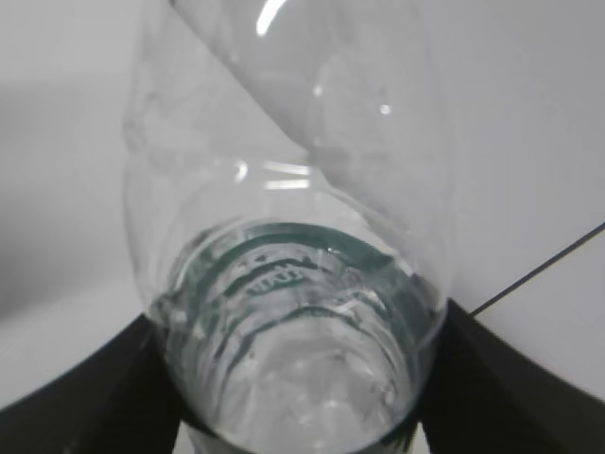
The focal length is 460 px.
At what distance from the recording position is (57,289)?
0.762 feet

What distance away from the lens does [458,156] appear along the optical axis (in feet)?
1.052

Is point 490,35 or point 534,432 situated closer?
point 534,432

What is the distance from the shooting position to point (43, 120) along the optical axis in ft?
0.957

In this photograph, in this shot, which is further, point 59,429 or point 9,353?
point 9,353

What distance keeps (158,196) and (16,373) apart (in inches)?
4.82

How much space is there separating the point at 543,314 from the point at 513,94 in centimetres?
15.2

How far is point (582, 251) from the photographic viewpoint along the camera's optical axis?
288 millimetres

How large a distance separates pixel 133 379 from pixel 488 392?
5.7cm

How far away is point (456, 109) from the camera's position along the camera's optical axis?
30.9 cm

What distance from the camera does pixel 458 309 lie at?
100 mm

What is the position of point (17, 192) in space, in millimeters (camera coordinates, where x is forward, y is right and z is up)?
(254, -156, 9)

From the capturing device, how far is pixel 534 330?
1.083 ft

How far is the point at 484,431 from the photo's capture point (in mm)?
74

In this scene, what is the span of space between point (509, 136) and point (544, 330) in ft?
0.456

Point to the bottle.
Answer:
(294, 312)

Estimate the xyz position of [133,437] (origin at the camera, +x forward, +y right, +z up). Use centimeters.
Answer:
(7.8, -2.8, -3.8)

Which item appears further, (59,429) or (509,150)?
(509,150)
